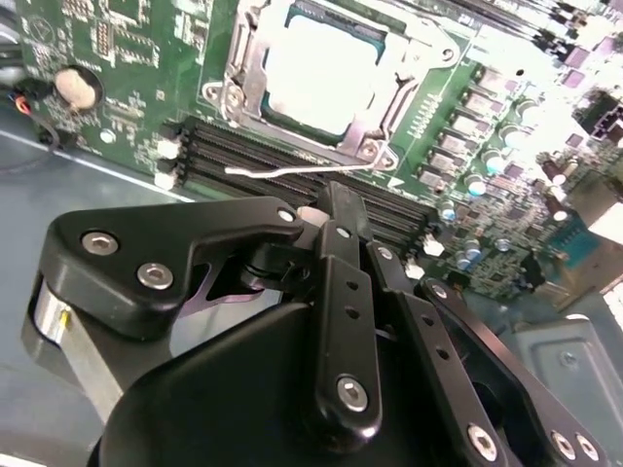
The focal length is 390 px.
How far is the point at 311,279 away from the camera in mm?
106

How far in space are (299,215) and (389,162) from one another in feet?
0.288

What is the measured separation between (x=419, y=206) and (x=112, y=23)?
0.175 m

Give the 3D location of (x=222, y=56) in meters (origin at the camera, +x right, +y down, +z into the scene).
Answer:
(-0.041, -0.081, 0.178)

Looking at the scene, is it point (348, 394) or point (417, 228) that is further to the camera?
point (417, 228)

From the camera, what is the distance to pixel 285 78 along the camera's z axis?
172 millimetres

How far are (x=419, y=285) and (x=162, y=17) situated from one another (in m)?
0.159

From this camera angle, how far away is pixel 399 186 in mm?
208

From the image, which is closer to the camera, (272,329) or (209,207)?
(272,329)

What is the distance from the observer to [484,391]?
0.325ft

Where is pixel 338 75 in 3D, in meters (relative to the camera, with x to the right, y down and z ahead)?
(0.012, -0.068, 0.169)

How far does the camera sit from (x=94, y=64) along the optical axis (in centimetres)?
19.0

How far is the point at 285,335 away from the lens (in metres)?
0.081

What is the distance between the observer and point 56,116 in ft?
0.695

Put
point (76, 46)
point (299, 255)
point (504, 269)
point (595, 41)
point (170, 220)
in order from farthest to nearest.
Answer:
point (504, 269) > point (76, 46) > point (595, 41) > point (299, 255) > point (170, 220)

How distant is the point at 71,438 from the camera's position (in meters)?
0.121

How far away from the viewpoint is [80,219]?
77mm

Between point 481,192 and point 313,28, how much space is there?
11.1 cm

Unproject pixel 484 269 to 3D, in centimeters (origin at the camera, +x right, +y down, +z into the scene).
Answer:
(10.7, 2.4, 23.5)

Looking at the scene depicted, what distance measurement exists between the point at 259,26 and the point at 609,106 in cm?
15.2

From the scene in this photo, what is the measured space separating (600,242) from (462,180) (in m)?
0.077

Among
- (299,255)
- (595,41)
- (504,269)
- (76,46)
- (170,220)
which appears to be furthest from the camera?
(504,269)

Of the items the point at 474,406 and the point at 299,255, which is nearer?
the point at 474,406
